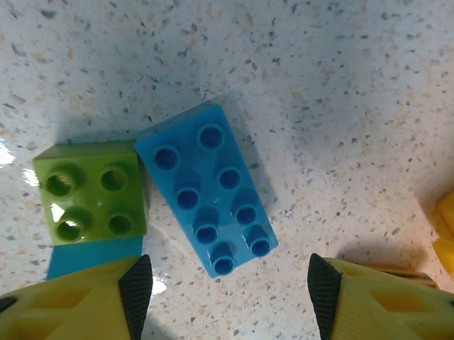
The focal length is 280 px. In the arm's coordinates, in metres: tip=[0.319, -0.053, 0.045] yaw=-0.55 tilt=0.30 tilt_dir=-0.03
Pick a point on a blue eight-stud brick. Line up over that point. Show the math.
Blue eight-stud brick: at (206, 199)
Where the gripper would land: (220, 245)
Offset right in the image ≈ -0.004 m
Offset up in the image ≈ 0.021 m
Image right, in the arm's axes = (cos(yaw), sin(yaw)) = (cos(-0.55), sin(-0.55)) = (0.853, -0.523)
Image up, in the arm's axes = (-sin(yaw), cos(yaw)) = (0.523, 0.853)
Move = offset right * image right + offset up * image up = -0.004 * (0.853, -0.523) + 0.021 * (0.523, 0.853) = (0.008, 0.020) m
Target = tip + move = (0.319, -0.053) + (0.008, 0.020) = (0.327, -0.033) m
Length of the move = sqrt(0.008^2 + 0.020^2) = 0.022 m
Lined up before the move (within 0.02 m)? 0.022 >= 0.02, so no
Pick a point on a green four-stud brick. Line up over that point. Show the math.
Green four-stud brick: at (93, 202)
Where the gripper would land: (220, 245)
Offset right in the image ≈ -0.042 m
Offset up in the image ≈ 0.023 m
Image right, in the arm's axes = (cos(yaw), sin(yaw)) = (cos(-0.55), sin(-0.55)) = (0.853, -0.523)
Image up, in the arm's axes = (-sin(yaw), cos(yaw)) = (0.523, 0.853)
Move = offset right * image right + offset up * image up = -0.042 * (0.853, -0.523) + 0.023 * (0.523, 0.853) = (-0.024, 0.042) m
Target = tip + move = (0.319, -0.053) + (-0.024, 0.042) = (0.295, -0.011) m
Length of the move = sqrt((-0.024)^2 + 0.042^2) = 0.048 m
Lined up before the move (within 0.02 m)? 0.048 >= 0.02, so no
